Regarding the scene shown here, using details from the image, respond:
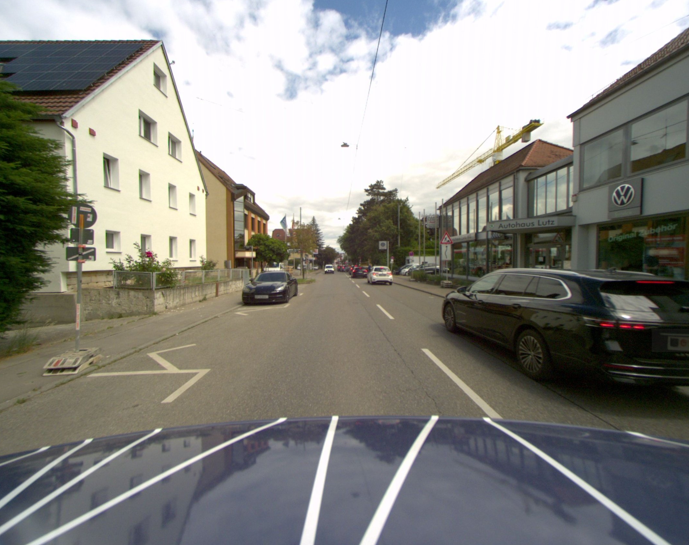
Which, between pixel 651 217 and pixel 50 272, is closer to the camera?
pixel 50 272

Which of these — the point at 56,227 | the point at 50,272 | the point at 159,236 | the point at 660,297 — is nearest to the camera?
the point at 660,297

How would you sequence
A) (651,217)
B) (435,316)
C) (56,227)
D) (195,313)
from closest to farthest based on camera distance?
(56,227) < (435,316) < (195,313) < (651,217)

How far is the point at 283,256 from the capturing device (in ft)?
92.6

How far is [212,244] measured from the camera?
24.5 m

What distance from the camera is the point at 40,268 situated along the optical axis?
5.42m

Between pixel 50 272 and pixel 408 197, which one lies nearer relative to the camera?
pixel 50 272

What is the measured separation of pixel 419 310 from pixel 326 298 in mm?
6449

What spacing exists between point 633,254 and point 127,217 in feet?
119

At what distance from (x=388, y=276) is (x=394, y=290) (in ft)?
21.3

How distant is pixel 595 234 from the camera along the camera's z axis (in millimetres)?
12076

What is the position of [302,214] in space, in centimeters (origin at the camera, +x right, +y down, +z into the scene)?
(-707, -943, 4797)

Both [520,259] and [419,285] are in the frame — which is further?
[419,285]

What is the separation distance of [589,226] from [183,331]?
15389 millimetres

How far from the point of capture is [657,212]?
978 cm

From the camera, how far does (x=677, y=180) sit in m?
8.81

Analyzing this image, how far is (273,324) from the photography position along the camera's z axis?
28.3 feet

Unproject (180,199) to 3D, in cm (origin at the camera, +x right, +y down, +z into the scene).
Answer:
(-904, -401, 1583)

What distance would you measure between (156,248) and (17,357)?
939cm

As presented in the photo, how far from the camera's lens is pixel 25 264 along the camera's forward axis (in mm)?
4791

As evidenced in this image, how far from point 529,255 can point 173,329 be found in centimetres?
1699

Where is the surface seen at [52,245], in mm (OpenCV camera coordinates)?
(-5550, -519, 5412)

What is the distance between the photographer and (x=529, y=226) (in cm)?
1514
